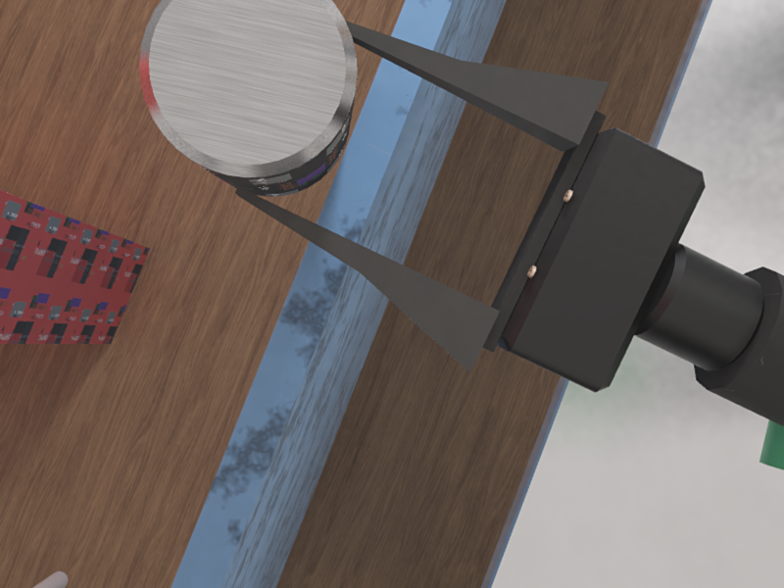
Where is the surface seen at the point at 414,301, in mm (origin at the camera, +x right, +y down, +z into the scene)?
(9, 3, 334)

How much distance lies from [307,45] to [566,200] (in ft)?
0.400

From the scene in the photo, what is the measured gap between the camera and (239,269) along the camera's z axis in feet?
4.415

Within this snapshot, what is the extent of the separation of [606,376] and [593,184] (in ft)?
0.256

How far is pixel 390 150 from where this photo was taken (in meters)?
0.371

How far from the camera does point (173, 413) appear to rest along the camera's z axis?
1.332 metres

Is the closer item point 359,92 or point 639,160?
point 639,160

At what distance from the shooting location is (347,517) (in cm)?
132.2

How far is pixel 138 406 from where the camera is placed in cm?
133.3

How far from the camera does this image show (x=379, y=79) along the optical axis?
0.372 meters

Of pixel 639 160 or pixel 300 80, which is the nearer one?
pixel 300 80

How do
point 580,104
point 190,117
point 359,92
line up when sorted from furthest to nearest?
1. point 359,92
2. point 580,104
3. point 190,117

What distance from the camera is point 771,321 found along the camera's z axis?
32.9cm

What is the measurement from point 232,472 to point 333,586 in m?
1.029

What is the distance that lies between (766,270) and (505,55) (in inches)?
42.78

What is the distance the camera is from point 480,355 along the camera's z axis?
1337mm

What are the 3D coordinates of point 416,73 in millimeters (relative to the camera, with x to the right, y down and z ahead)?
(10, -91, 341)

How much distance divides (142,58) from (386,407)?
108.8 cm

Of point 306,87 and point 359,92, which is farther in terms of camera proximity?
point 359,92

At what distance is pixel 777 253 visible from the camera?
0.663 meters

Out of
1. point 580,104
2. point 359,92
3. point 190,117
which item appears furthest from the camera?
point 359,92

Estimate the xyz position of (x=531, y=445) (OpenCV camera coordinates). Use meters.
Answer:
(0.224, 0.243, 1.329)

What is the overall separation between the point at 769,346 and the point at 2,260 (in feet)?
2.629
